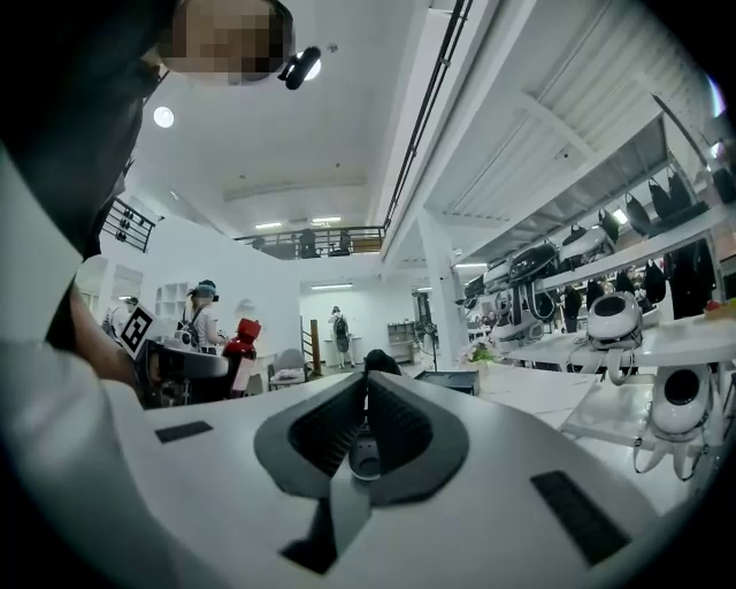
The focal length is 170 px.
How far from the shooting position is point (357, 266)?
444.7cm

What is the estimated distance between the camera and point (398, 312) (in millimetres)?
5143

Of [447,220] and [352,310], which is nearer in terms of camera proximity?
[447,220]

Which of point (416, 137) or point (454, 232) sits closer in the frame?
point (416, 137)

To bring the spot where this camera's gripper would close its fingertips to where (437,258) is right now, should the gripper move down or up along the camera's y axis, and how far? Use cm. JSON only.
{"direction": "up", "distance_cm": 39.0}

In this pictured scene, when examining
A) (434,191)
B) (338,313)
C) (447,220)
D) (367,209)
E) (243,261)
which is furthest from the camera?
(367,209)

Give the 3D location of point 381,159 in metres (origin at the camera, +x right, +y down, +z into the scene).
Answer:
(0.360, -3.427, 3.903)

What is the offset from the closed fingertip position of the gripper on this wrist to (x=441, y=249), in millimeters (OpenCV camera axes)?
(796, -497, 1649)

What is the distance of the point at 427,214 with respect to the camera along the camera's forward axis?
187.1 cm

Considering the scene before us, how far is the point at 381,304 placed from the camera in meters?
5.158

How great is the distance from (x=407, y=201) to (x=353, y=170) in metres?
3.383

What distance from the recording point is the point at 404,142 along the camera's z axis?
3124mm

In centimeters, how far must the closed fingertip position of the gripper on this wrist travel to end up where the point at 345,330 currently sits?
451.6

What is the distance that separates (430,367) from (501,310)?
12.467 ft

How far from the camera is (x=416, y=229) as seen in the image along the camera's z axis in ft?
8.107

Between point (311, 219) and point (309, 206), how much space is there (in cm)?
70.7

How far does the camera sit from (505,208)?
2251 mm

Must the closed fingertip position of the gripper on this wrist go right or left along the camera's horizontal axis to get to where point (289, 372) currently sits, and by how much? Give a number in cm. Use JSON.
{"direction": "left", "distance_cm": 97.1}

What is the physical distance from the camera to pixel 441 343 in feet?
5.661

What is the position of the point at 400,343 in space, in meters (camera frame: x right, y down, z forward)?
(0.967, 1.540, 4.874)

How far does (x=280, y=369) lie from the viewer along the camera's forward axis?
6.863 ft

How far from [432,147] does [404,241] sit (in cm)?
154.8

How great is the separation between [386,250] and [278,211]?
451.7 centimetres

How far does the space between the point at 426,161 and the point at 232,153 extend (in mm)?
4720

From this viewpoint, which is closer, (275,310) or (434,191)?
(434,191)

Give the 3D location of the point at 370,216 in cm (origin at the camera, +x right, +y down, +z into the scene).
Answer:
(13.0, -280.7, 632.6)

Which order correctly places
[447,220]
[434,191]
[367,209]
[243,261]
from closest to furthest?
[434,191], [243,261], [447,220], [367,209]
